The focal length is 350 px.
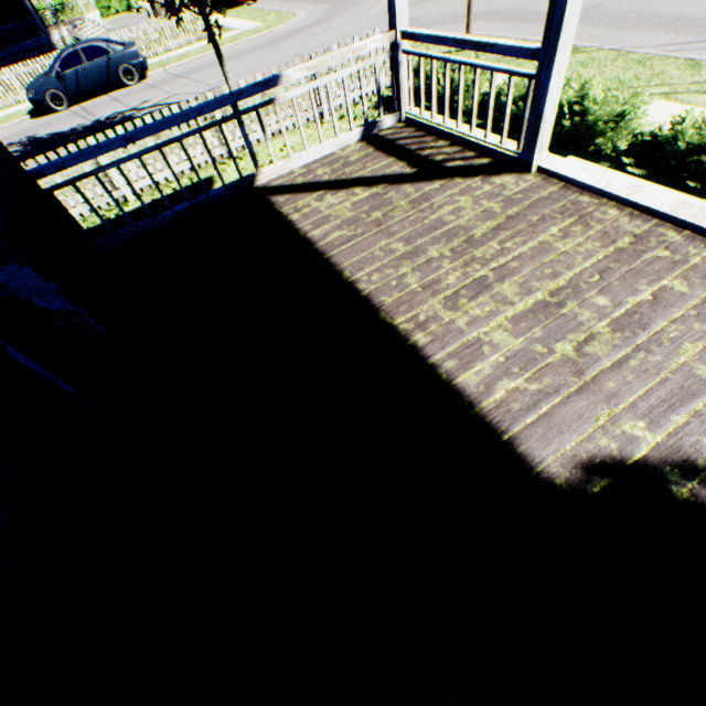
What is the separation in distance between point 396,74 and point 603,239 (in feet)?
12.9

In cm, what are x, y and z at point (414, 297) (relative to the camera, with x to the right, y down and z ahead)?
(55, -50, 316)

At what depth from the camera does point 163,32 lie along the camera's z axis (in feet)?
63.9

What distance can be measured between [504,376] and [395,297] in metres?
1.19

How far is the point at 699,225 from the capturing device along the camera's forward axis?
2.97 metres

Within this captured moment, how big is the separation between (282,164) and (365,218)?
75.7 inches

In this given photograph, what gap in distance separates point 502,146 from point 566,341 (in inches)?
116

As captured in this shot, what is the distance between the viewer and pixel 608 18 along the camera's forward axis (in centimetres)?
979

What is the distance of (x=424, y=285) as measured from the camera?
127 inches

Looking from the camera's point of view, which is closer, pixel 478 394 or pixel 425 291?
pixel 478 394

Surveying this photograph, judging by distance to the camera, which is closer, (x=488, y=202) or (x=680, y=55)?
(x=488, y=202)

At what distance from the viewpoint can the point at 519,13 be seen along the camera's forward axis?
11.5 meters

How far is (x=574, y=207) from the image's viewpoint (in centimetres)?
353

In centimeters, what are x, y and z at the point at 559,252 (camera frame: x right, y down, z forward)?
(187, -91, 319)

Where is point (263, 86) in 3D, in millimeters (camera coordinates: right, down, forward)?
(-1113, -3299, 4371)

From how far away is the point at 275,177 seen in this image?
5117 millimetres

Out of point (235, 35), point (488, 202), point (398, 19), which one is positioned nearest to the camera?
point (488, 202)

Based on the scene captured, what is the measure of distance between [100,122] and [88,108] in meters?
2.91

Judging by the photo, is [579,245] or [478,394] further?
[579,245]

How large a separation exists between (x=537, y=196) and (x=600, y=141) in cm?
255

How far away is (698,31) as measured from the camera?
26.7 ft

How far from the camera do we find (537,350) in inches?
103

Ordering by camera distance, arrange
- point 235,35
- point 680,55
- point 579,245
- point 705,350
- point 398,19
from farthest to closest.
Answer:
point 235,35 > point 680,55 > point 398,19 > point 579,245 > point 705,350
